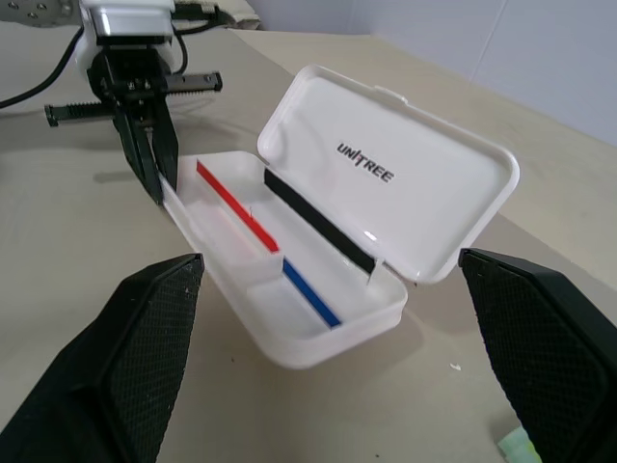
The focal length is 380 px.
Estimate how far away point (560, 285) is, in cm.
7.1
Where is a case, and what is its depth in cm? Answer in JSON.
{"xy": [369, 192], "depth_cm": 25.8}
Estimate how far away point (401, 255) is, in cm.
23.3
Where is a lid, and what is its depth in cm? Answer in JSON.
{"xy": [410, 183], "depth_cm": 24.0}
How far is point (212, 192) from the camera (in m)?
0.297
